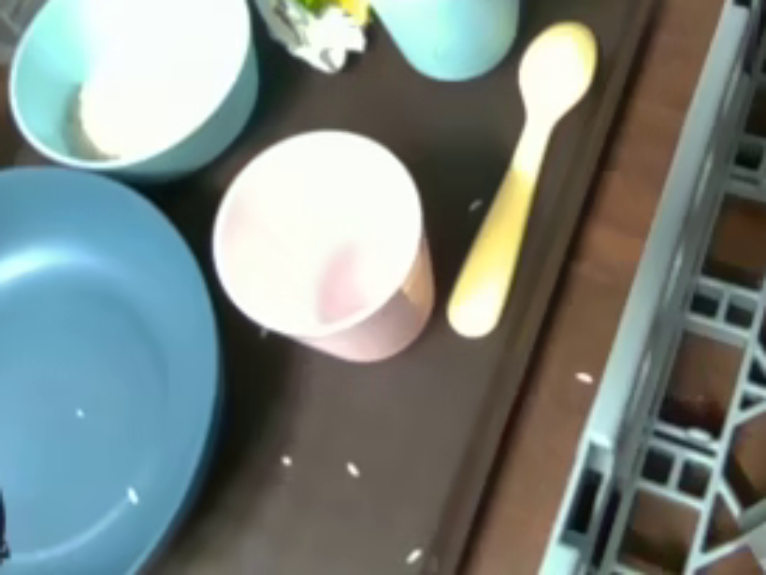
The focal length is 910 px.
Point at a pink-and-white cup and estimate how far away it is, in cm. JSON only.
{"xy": [321, 262], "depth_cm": 39.4}
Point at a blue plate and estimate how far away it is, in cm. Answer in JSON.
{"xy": [4, 326], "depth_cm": 42.7}
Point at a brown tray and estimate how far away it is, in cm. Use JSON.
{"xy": [304, 534], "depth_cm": 36.2}
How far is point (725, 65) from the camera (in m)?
0.31
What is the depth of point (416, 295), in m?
0.35
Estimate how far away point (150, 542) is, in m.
0.33
